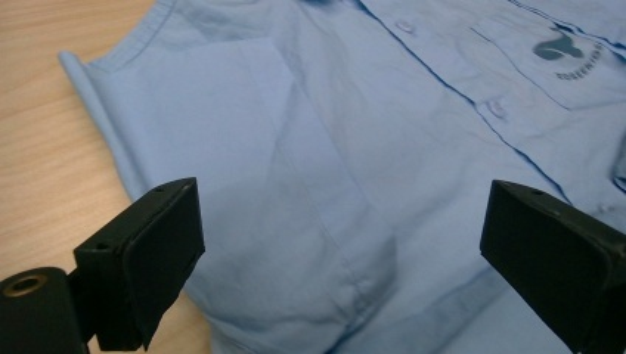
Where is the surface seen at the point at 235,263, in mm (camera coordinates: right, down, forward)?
(-29, 32, 120)

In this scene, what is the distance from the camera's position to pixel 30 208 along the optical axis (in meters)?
0.127

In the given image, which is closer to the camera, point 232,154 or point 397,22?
point 232,154

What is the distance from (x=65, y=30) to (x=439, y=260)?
22.8cm

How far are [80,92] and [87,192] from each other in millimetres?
53

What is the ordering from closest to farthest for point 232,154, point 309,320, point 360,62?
point 309,320 → point 232,154 → point 360,62

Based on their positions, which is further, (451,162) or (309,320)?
(451,162)

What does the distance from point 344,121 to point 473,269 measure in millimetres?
98

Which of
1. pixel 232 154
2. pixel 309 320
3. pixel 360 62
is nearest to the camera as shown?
pixel 309 320

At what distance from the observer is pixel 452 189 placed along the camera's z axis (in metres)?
0.173

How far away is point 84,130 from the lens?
0.147 metres

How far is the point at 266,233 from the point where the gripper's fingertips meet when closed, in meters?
0.037

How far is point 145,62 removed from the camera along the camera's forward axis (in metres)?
0.168

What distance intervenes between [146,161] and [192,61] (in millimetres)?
64

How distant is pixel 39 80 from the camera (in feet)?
0.512

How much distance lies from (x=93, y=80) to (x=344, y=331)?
165 millimetres

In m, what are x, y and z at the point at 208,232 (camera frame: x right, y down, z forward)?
(-0.041, 0.022, 0.126)

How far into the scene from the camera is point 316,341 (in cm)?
11.3

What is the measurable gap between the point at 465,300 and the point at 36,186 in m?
0.187

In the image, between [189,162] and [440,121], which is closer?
[189,162]

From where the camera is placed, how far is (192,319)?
0.117 metres

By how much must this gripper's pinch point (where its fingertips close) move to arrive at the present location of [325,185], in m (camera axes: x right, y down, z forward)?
(-0.004, -0.004, 0.043)

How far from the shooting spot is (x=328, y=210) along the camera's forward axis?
0.148 m

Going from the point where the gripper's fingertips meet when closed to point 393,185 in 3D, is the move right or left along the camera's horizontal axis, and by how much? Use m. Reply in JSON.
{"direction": "right", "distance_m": 0.032}

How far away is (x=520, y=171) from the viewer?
0.190 metres

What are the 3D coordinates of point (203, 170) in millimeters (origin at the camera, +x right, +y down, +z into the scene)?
(-49, -3, 143)

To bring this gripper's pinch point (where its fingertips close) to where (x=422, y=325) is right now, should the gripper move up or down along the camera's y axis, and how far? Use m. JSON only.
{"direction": "down", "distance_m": 0.051}
